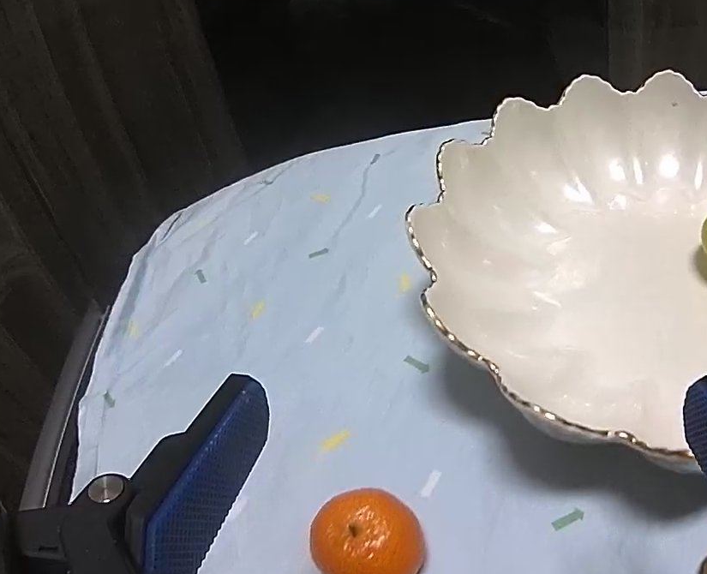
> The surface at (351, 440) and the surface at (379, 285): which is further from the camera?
the surface at (379, 285)
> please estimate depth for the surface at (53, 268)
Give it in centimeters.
43 cm
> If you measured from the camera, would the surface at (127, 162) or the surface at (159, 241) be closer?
the surface at (159, 241)
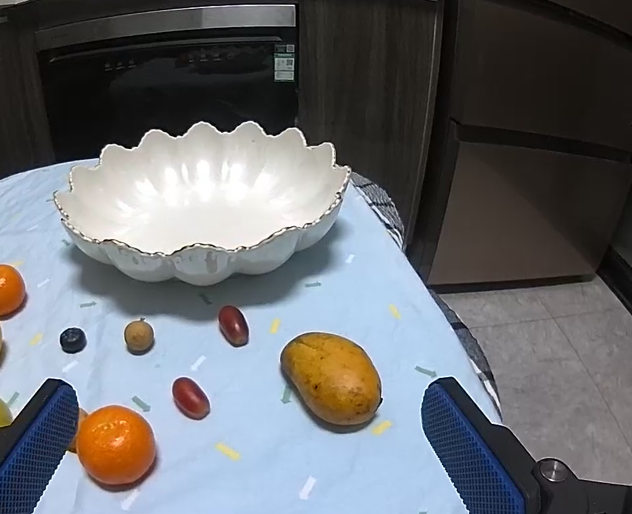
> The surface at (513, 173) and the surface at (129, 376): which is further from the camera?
the surface at (513, 173)
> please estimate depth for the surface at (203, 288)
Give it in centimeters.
34 cm
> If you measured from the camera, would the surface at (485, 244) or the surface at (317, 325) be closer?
the surface at (317, 325)
